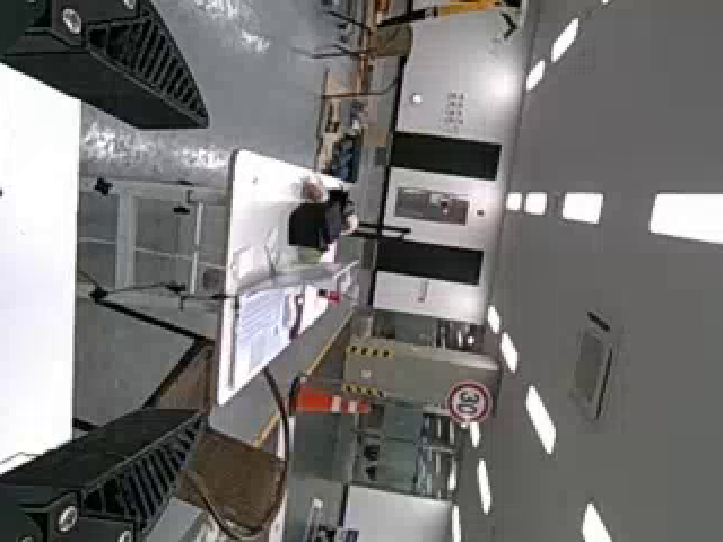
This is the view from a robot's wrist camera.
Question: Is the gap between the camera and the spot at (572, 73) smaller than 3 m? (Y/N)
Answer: N.

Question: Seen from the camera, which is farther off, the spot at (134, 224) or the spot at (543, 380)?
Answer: The spot at (543, 380).

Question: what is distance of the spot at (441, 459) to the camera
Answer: Approximately 9.80 m.

